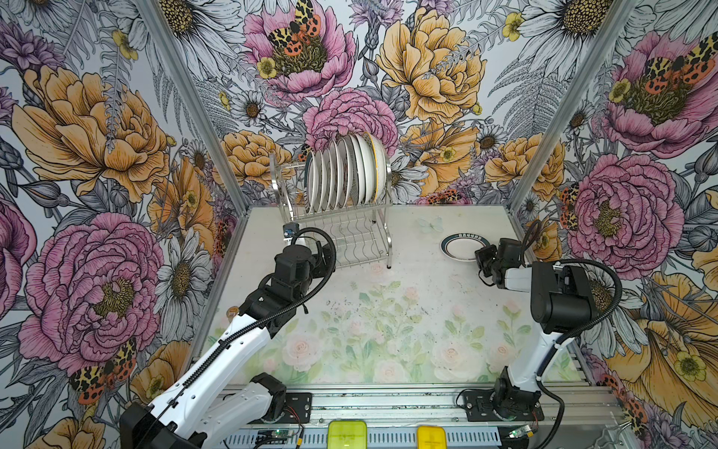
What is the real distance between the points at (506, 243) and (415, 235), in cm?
38.2
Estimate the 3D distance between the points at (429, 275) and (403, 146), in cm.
48.5
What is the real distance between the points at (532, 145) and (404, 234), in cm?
58.0
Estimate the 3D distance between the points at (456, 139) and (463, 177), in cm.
18.6
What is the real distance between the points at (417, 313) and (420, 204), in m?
0.537
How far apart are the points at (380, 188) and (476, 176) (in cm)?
58.3
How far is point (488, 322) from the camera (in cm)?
91.2
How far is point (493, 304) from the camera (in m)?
0.952
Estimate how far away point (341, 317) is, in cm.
92.1
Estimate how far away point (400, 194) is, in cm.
123.7
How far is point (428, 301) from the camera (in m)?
0.956
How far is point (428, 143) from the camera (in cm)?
104.8
